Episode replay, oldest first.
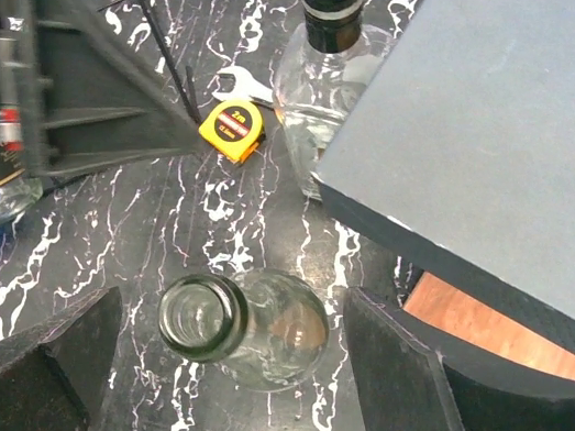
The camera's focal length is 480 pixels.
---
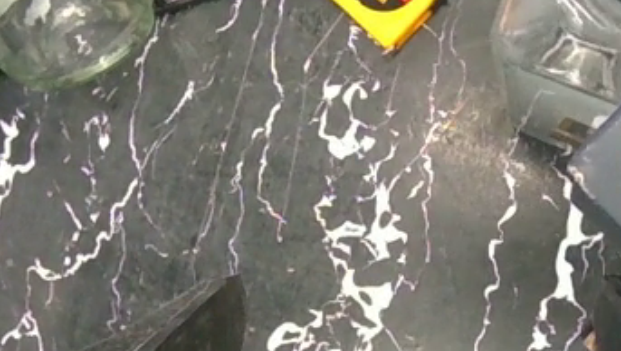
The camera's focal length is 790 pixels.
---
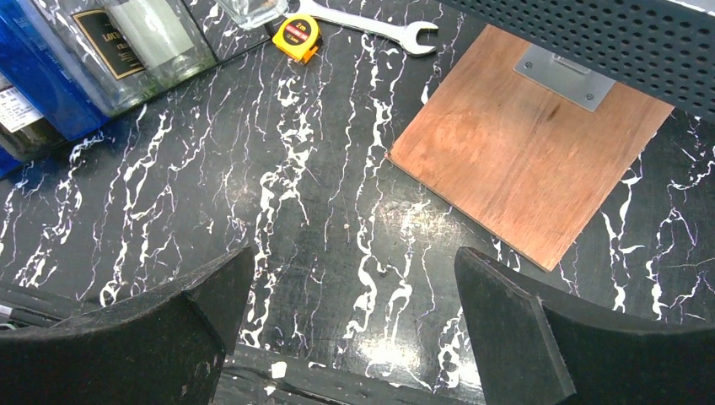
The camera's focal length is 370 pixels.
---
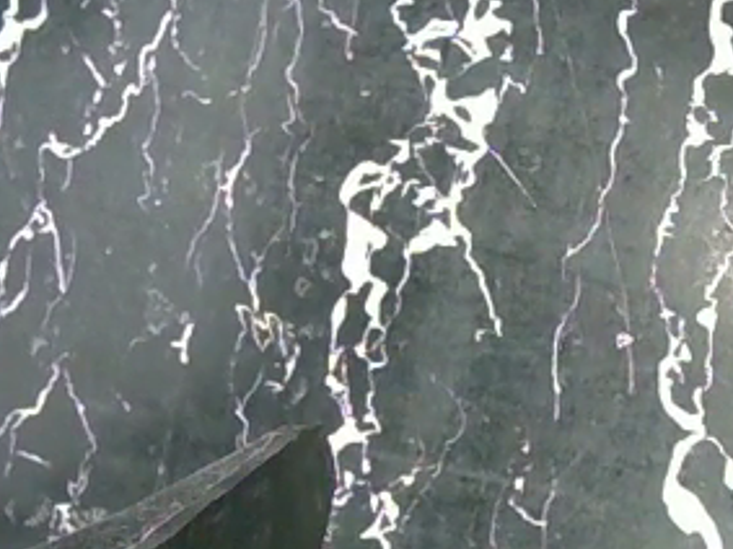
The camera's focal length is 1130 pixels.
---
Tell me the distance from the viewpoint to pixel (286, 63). approx. 48.5 centimeters
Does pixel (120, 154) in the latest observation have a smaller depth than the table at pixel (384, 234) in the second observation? nope
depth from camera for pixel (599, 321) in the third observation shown approx. 7.0 centimeters
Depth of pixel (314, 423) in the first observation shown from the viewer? approx. 42.1 centimeters
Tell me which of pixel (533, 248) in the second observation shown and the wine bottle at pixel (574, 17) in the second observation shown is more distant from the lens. pixel (533, 248) in the second observation shown
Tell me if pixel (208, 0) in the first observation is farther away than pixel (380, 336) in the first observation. yep
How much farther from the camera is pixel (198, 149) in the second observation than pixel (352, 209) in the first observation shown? 27.3 centimeters
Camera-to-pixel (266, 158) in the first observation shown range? approx. 48.9 centimeters
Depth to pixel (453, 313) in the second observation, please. approx. 40.4 centimeters
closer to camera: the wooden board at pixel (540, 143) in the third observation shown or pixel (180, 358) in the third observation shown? pixel (180, 358) in the third observation shown
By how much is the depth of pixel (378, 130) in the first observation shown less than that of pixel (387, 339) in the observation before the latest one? 24.5 centimeters
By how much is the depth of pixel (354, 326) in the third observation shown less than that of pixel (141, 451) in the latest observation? 7.0 centimeters
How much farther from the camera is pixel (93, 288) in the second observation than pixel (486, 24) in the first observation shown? 28.7 centimeters
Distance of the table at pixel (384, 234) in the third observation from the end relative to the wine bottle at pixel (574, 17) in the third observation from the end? approx. 22.2 centimeters
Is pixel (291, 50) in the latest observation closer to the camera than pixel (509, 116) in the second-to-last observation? nope
